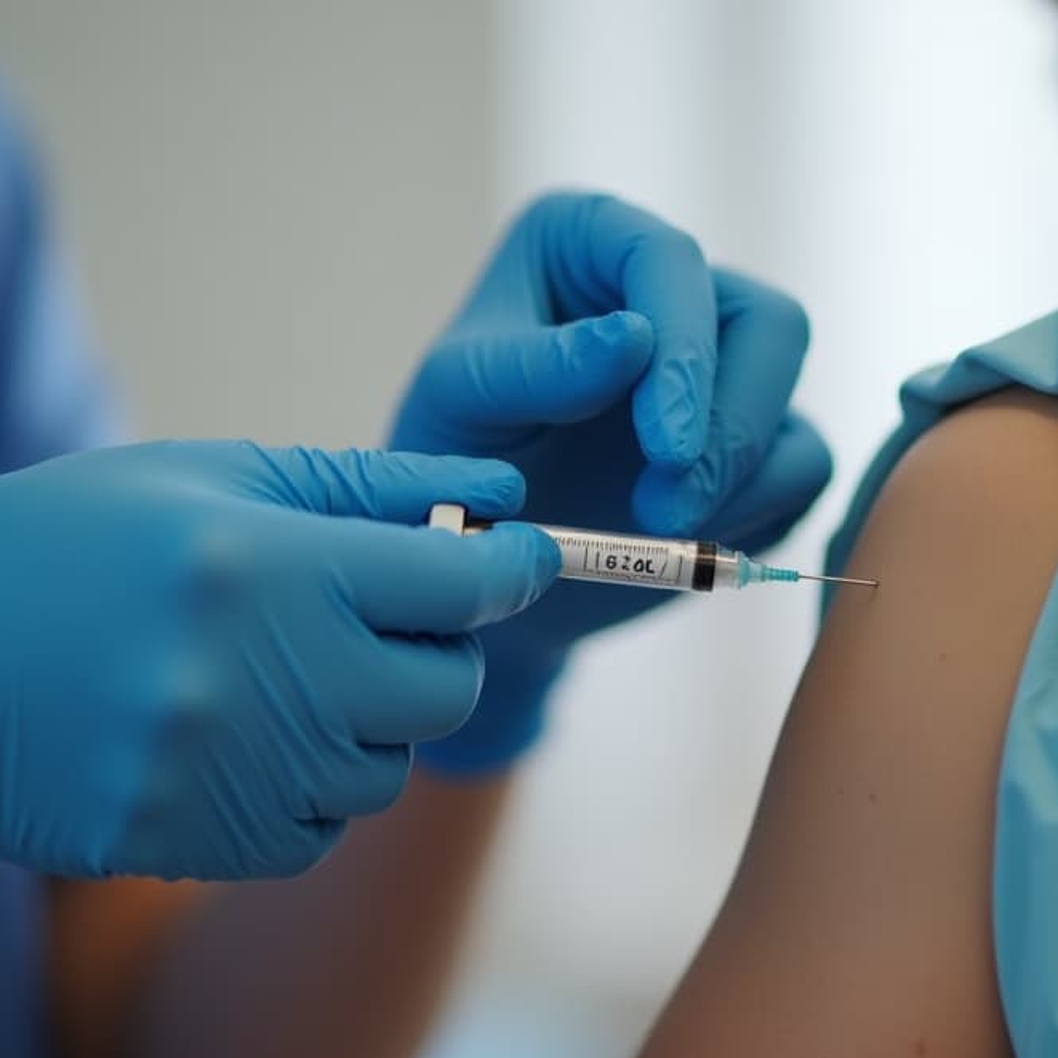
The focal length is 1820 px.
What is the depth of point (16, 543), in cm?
39.8
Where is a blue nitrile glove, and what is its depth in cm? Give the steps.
Pixel: (612, 420)
Edges: (498, 764), (671, 228)
Size in the image = √((671 − 498)² + (764 − 228)²) = 563 px
Actual size ≈ 15.0 cm
Distance from the camera = focal length × actual size ÷ size in the image = 1820 × 15.0 ÷ 563 = 48.5 cm
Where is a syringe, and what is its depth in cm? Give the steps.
Pixel: (644, 559)
Edges: (428, 520), (877, 586)
Size in the image = √((877 − 428)² + (586 − 520)²) = 454 px
Actual size ≈ 10.6 cm
Distance from the camera = focal length × actual size ÷ size in the image = 1820 × 10.6 ÷ 454 = 42.5 cm
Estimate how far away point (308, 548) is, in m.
0.393
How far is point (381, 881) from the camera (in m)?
0.589
